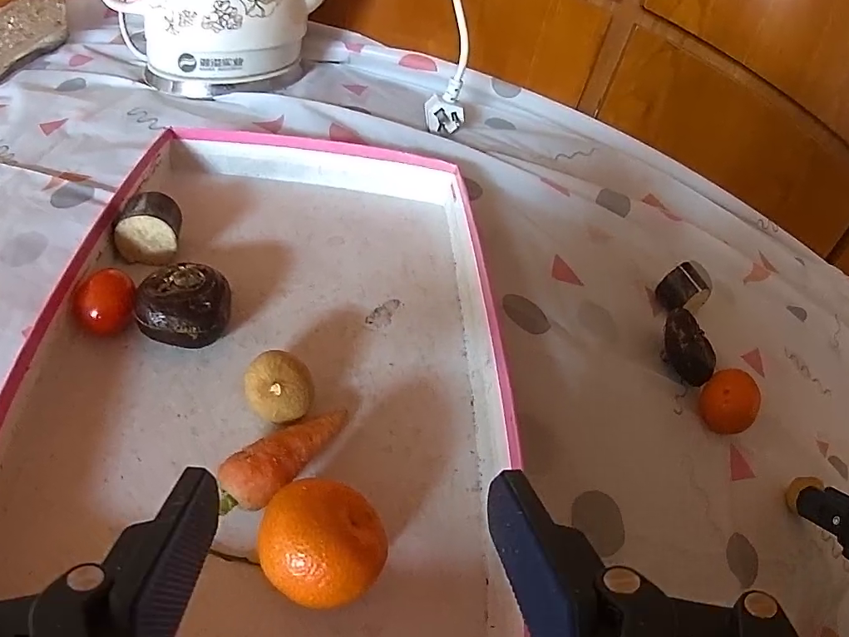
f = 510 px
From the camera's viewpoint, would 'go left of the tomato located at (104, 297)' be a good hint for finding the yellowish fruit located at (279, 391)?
no

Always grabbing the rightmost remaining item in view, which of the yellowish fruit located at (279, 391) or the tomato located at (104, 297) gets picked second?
the tomato

